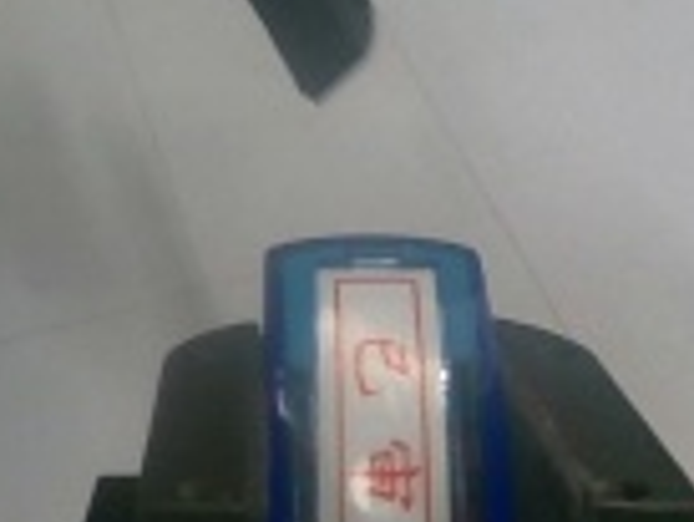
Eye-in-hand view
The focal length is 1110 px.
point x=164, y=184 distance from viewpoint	356mm.
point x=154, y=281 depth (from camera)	328mm.
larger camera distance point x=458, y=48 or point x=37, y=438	Point x=458, y=48.
